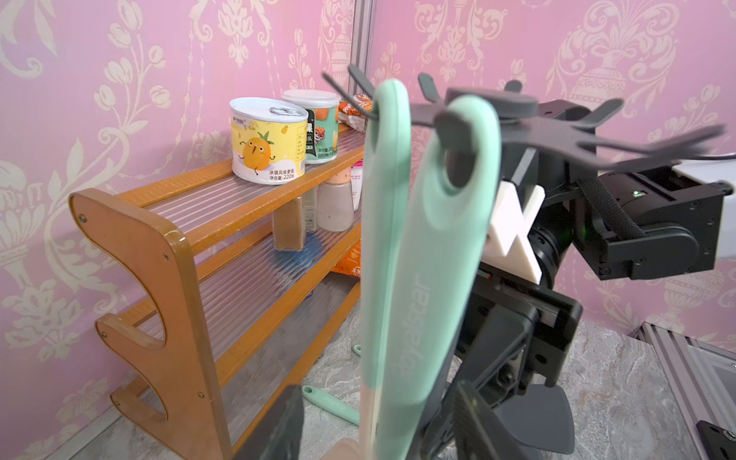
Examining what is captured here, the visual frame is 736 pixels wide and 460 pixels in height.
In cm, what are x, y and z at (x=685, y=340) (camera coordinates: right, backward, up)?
(64.8, -59.4, -21.1)

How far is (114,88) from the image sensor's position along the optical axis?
1.036ft

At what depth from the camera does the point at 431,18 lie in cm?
60.0

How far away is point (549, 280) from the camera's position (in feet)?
0.671

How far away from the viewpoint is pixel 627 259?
0.663 feet

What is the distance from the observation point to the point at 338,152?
1.392 ft

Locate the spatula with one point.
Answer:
[388,217]

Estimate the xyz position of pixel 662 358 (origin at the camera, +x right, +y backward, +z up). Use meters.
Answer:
(0.555, -0.551, -0.227)

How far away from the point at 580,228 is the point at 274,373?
0.431 meters

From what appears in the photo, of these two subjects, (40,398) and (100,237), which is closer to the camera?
(100,237)

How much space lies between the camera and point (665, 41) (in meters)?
0.464

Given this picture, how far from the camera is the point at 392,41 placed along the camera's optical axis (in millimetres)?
650

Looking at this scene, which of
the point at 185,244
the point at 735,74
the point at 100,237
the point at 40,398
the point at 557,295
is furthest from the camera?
the point at 735,74

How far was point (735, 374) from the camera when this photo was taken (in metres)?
0.531

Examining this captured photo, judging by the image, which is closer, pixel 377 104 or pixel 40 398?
pixel 377 104

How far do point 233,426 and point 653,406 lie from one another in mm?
631

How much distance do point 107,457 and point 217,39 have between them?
483 millimetres

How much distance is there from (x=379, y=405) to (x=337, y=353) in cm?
42.1
